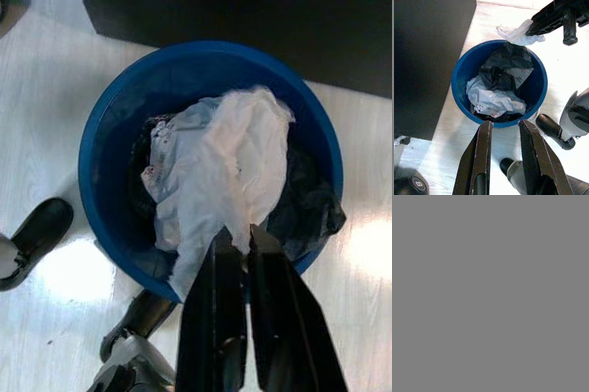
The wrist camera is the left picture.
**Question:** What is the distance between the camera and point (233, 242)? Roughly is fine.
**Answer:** About 9 cm

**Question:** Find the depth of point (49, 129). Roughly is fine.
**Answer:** About 61 cm

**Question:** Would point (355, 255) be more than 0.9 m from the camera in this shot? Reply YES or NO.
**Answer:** NO

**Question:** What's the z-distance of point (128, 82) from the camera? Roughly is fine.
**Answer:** About 35 cm

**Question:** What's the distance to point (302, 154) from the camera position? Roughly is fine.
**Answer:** About 39 cm

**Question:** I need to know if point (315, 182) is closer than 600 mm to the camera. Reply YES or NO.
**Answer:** YES

